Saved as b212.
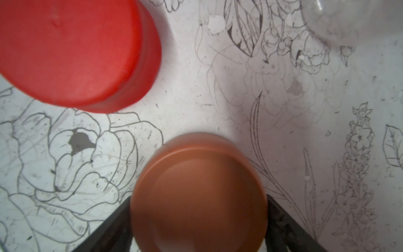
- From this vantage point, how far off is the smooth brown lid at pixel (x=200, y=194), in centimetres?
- 8.4 centimeters
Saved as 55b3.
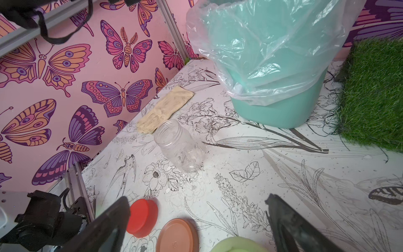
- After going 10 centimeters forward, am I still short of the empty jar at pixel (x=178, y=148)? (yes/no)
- Yes
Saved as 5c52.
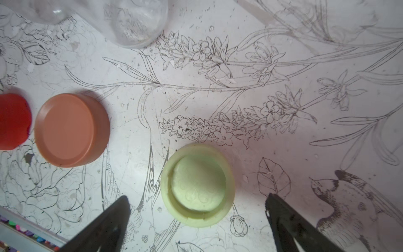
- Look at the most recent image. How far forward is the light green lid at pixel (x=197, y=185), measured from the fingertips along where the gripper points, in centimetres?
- 4.8 centimeters
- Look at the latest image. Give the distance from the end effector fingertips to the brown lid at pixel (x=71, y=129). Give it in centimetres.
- 16.8 centimeters
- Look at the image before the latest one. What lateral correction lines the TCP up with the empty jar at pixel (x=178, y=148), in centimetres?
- Left: 4.2 centimeters
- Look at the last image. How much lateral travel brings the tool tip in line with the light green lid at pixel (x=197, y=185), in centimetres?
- Left: 0.2 centimeters
